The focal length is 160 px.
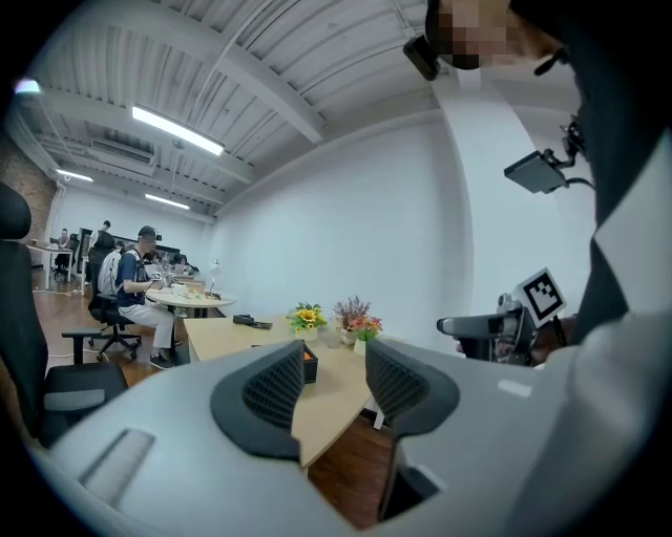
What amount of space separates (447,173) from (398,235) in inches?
25.18

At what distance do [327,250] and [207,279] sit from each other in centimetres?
459.4

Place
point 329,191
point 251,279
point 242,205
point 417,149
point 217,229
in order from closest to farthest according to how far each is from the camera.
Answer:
point 417,149 → point 329,191 → point 251,279 → point 242,205 → point 217,229

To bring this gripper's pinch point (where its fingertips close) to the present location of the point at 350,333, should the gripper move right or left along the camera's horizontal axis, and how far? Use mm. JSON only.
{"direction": "right", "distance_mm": 71}

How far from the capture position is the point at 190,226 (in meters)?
4.165

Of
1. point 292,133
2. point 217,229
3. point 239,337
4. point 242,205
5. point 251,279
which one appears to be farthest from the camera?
point 217,229

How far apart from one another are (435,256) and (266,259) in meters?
2.076

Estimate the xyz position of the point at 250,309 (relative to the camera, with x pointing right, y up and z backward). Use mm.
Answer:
(-1371, -716, -2319)

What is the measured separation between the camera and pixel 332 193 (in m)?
1.599

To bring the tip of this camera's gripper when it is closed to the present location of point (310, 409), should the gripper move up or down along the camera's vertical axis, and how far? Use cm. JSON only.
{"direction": "down", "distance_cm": 33.8}

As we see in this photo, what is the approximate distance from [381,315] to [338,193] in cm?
123.9

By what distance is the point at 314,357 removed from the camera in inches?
19.09

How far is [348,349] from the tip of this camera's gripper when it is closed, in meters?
0.759

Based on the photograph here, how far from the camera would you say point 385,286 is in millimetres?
1190

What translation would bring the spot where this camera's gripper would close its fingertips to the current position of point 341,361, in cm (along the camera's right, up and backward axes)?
(1.9, -37.7, -53.5)

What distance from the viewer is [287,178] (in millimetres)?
2132

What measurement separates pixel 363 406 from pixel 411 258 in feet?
3.230

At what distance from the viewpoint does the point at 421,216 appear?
107.4 cm

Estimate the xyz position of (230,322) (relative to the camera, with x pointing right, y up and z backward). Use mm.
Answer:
(-670, -364, -869)

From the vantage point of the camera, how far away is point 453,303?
0.897m

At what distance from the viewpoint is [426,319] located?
98.6cm

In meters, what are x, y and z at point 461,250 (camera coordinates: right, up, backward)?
(0.844, 0.104, -0.897)

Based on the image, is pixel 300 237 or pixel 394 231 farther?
pixel 300 237

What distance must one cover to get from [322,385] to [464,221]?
4.076 feet

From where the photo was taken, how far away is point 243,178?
2490mm

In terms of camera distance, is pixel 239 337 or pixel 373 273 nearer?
pixel 239 337

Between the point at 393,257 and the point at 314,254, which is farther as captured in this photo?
the point at 314,254
